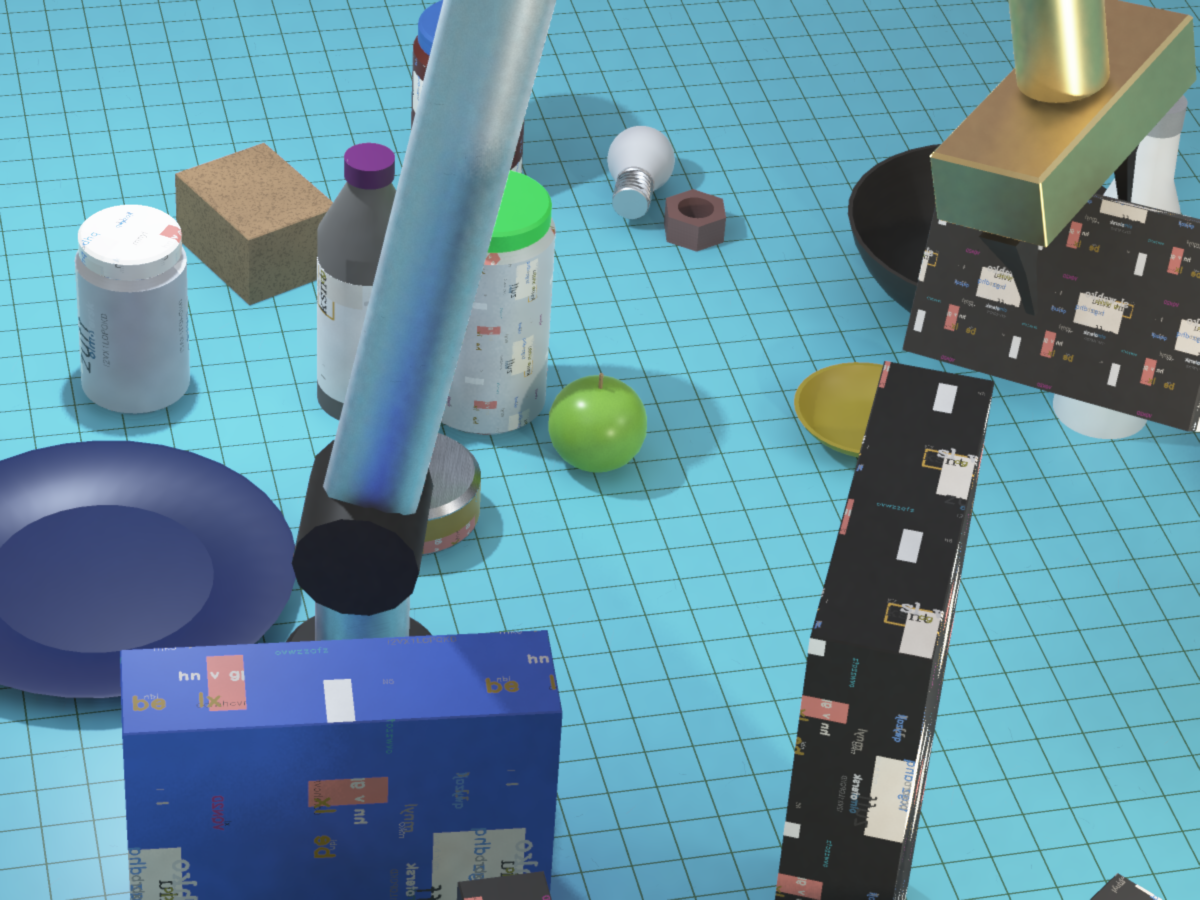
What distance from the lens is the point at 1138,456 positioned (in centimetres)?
197.6

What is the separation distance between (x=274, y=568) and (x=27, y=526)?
15.2 cm

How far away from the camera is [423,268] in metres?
1.548

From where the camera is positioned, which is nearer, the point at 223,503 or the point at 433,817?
the point at 433,817

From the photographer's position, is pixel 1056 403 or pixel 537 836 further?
pixel 1056 403

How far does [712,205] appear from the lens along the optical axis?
2128 millimetres

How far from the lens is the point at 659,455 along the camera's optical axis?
1.949 metres

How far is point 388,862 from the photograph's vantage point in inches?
62.29

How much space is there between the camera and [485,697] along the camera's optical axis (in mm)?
1537

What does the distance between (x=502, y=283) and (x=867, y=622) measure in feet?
1.948

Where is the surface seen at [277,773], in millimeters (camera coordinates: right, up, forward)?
(-155, -156, 1533)

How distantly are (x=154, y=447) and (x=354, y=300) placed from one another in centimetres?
14.9

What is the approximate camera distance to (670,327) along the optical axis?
205.2cm

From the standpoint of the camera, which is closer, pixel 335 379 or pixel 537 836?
pixel 537 836

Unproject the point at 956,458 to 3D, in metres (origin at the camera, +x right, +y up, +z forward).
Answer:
(0.159, -0.004, 1.423)

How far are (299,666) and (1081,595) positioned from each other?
0.537 meters

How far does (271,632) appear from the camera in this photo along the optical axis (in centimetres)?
180.4

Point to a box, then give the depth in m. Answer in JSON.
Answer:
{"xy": [251, 221], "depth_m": 2.026}
